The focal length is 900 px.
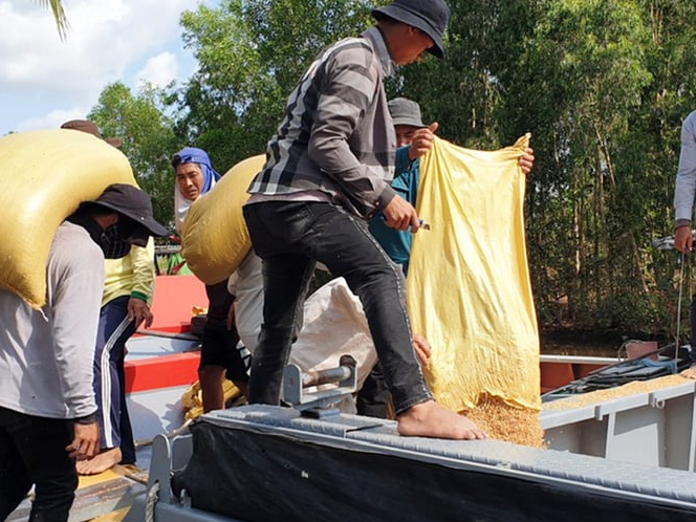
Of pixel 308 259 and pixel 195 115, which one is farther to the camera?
pixel 195 115

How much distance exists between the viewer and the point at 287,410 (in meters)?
2.30

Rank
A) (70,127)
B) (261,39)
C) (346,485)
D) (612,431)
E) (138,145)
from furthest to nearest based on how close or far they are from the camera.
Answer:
1. (138,145)
2. (261,39)
3. (70,127)
4. (612,431)
5. (346,485)

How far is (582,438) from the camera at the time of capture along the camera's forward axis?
3.63m

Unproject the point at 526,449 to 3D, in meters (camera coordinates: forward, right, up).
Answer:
(1.83, 0.36, -0.38)

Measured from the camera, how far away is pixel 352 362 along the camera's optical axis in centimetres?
226

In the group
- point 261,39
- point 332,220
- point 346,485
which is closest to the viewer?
point 346,485

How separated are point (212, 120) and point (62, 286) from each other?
24.8m

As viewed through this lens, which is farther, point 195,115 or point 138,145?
point 138,145

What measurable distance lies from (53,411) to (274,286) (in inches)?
31.9

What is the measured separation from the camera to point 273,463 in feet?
6.97

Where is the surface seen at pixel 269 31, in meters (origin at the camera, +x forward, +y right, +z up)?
(25.37, -2.18, 6.40)

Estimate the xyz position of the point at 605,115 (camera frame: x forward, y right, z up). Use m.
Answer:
(16.47, 4.74, 2.67)

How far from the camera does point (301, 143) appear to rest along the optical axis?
2775mm

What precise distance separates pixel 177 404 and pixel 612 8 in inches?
451

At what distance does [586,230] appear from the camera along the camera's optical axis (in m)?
19.4

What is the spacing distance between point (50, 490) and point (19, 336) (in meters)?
0.51

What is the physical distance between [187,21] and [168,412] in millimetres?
25713

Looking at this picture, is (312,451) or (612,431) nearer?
(312,451)

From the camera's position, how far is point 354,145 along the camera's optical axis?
2.79 m

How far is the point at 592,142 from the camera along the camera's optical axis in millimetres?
17078

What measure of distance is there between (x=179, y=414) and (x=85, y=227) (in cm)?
356

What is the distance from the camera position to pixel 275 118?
971 inches
